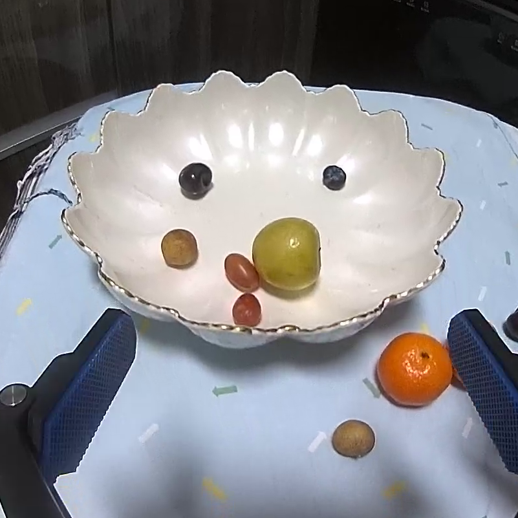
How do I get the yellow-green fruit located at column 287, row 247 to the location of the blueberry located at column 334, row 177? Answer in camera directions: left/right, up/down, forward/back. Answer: Right: 0.041 m, then up: 0.050 m, then forward: 0.104 m.
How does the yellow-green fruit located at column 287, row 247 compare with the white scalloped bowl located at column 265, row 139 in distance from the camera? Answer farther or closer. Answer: Closer.
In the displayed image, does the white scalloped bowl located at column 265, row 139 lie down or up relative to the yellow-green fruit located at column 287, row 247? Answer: Up.
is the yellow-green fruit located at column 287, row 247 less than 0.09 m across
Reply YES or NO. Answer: YES.
